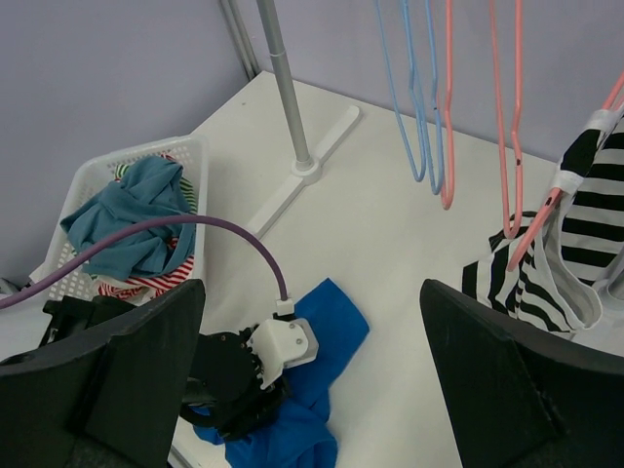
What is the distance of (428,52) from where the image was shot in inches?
25.32

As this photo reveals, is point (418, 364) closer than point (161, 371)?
No

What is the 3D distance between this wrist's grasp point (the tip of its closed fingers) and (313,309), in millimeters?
425

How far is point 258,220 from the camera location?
0.68 meters

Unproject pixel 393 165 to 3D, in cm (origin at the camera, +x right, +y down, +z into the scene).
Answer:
(14.5, -13.7, 71.5)

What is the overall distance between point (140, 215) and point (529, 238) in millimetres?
531

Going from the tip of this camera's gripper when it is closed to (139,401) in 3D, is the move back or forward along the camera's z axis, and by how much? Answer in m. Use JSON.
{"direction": "back", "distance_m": 0.054}

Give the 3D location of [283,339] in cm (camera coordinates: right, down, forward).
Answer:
(-3.3, 10.4, 39.0)

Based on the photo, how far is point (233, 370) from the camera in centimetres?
32.7

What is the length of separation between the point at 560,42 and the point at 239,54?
70.4 centimetres

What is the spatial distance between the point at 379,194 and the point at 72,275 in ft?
1.75

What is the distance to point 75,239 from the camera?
545mm

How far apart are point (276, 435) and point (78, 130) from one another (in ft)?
2.19

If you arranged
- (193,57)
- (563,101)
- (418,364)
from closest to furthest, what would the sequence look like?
(418,364), (563,101), (193,57)

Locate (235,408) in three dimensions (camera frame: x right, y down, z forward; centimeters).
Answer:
(-8.5, 17.9, 40.1)

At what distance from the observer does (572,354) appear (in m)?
0.07

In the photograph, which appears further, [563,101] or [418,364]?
[563,101]

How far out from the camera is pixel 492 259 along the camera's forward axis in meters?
0.56

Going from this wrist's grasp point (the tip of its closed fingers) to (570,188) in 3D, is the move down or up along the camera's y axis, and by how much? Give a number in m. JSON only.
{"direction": "up", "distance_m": 0.050}

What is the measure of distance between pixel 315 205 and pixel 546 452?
634 mm

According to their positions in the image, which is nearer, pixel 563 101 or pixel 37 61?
pixel 563 101

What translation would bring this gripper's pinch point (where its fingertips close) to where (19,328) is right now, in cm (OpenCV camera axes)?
(-22.1, 4.8, 13.4)

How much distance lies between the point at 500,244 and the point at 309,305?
0.30 m

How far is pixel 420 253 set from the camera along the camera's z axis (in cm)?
60.4

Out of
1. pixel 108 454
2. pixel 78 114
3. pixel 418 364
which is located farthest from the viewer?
pixel 78 114

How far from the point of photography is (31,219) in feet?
2.42

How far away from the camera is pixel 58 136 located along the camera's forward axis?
0.71 meters
